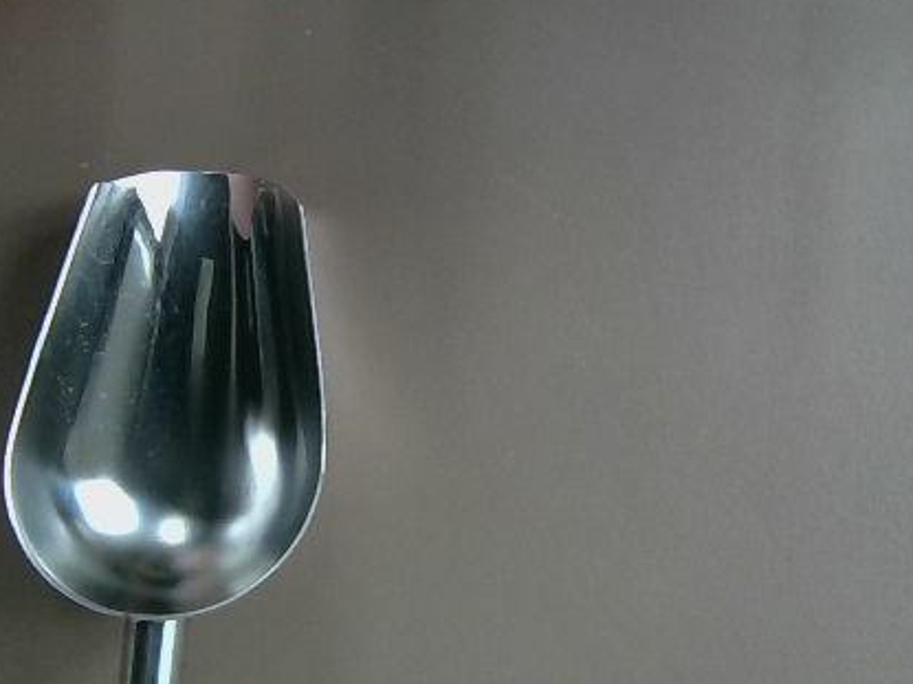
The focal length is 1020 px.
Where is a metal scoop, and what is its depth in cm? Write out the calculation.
Position in the image: (163, 454)
Opposite edges: (7, 499), (269, 573)
Apparent size = √((269 − 7)² + (573 − 499)²) = 272 px
Physical size ≈ 8.4 cm
Distance = focal length × physical size / apparent size = 1020 × 8.4 / 272 = 31.5 cm
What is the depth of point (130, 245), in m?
0.334
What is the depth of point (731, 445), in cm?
35.6
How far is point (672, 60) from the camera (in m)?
0.354
